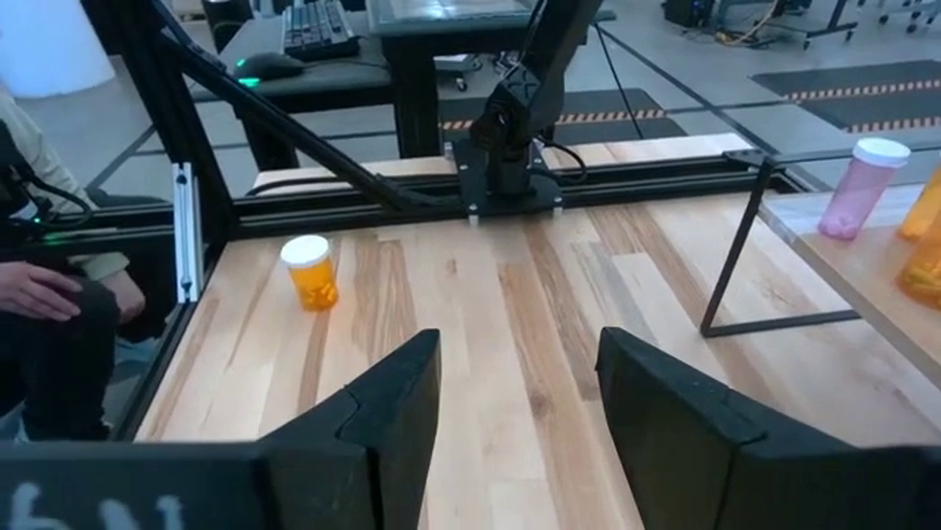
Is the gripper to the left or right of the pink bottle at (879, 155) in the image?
left
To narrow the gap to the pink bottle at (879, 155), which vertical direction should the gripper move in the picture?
up
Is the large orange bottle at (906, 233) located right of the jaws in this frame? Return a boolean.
true
